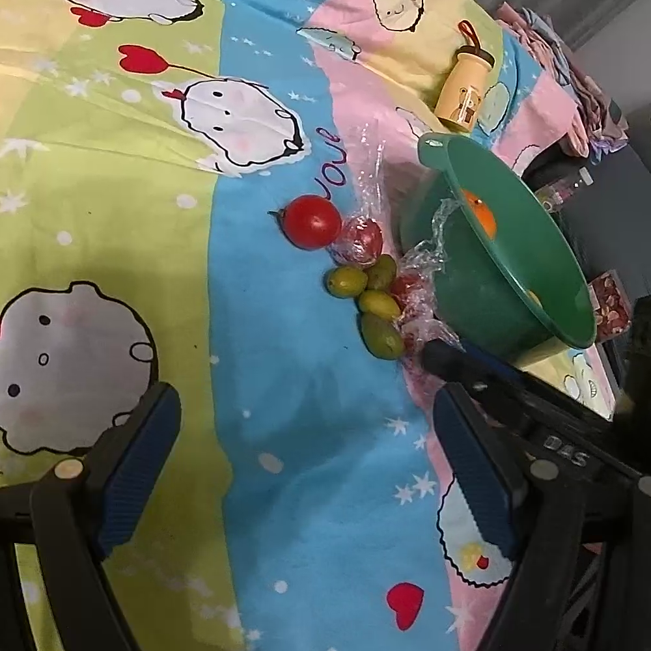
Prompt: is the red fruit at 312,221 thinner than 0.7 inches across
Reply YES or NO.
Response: NO.

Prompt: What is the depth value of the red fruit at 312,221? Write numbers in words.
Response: Nine inches.

